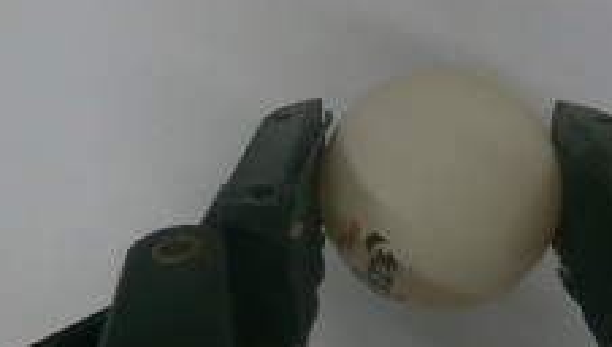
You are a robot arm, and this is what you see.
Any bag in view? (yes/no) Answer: No.
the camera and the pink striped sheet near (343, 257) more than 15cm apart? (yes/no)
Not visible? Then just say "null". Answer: null
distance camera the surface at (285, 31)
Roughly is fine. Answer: 16cm.
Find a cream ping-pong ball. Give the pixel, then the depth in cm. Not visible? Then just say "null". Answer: (440, 193), 8cm
